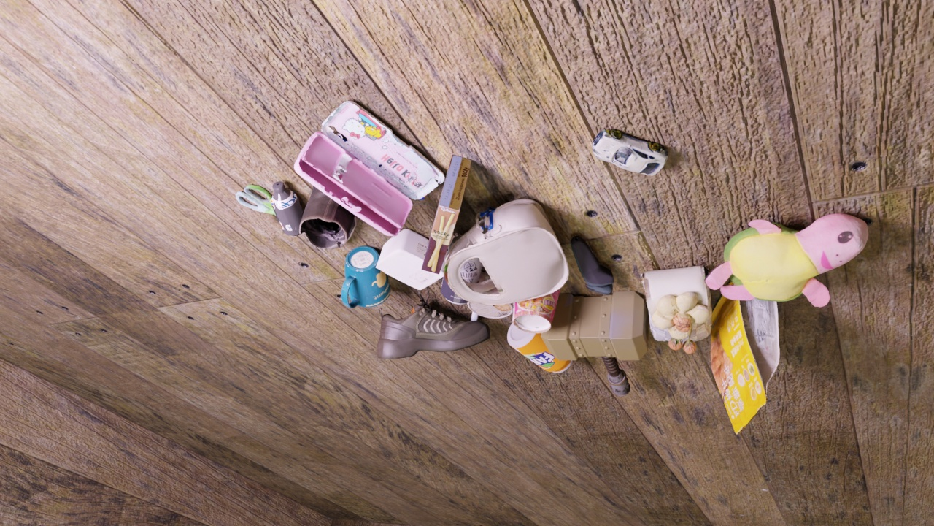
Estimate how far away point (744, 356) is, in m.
1.116
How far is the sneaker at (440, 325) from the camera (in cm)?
139.4
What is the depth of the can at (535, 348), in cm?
140.2
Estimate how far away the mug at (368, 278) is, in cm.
128.8
